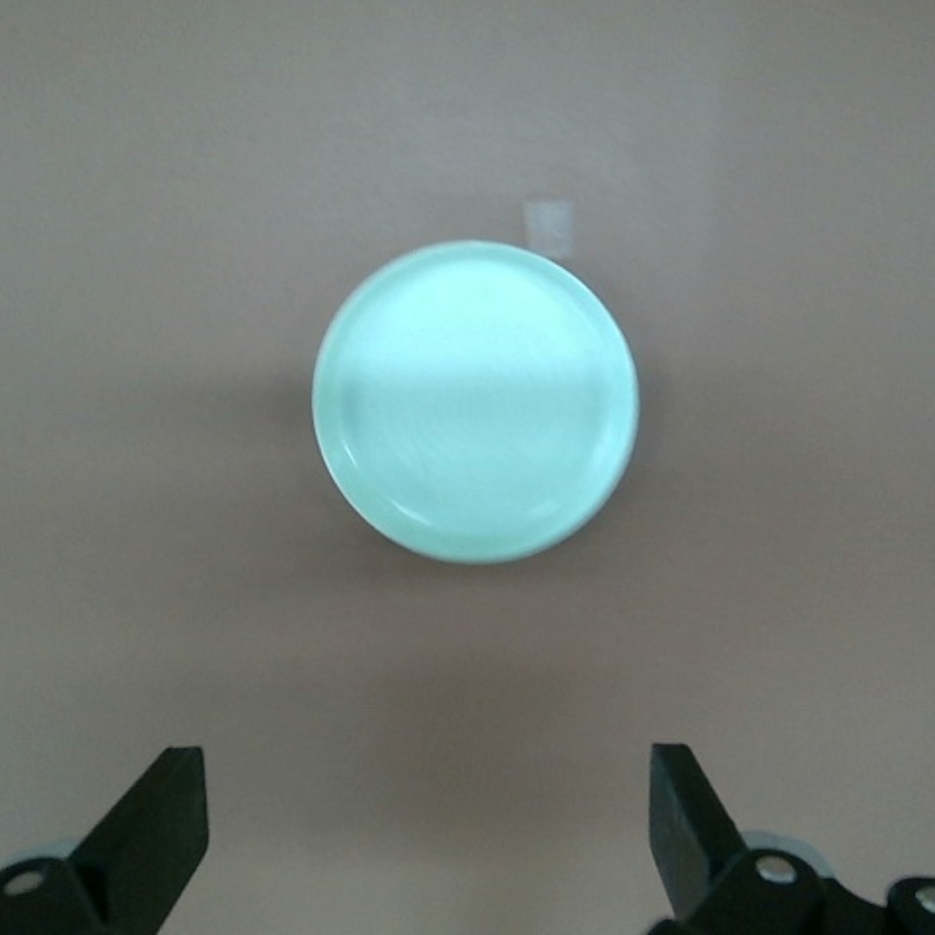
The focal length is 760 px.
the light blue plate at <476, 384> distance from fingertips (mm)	305
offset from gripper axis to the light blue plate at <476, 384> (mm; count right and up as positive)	[10, 91]
